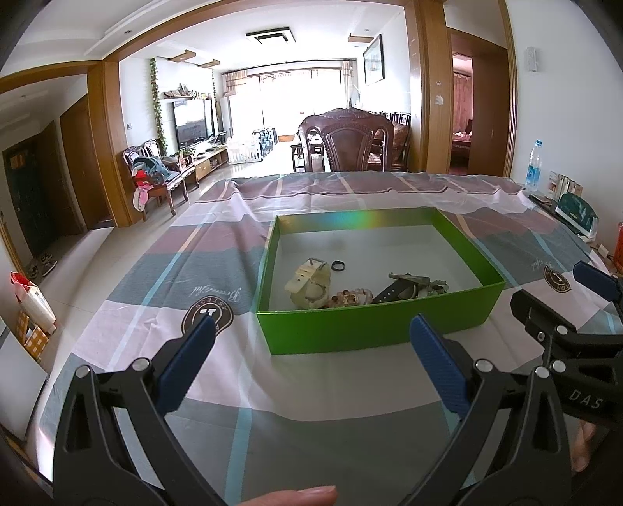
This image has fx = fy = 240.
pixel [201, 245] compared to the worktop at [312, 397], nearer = worktop at [312, 397]
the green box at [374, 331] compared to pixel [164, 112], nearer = green box at [374, 331]
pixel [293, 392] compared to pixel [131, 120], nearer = pixel [293, 392]
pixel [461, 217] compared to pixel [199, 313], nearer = pixel [199, 313]
